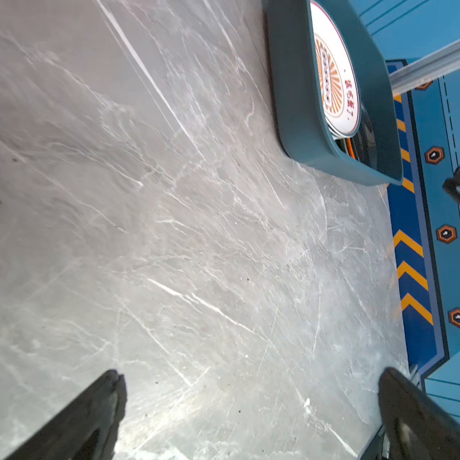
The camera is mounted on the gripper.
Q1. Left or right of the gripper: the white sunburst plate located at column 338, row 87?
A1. right

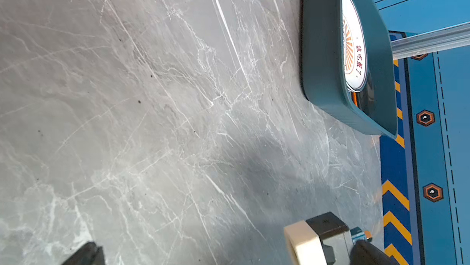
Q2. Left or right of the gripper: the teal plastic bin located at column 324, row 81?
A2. right

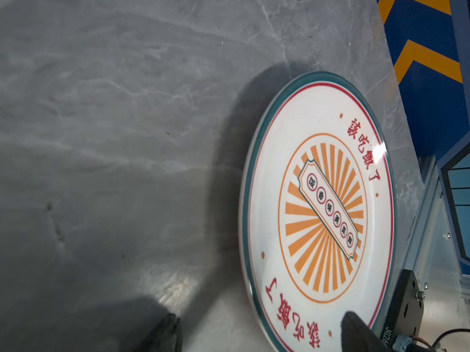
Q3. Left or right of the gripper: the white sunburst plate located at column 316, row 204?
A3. right

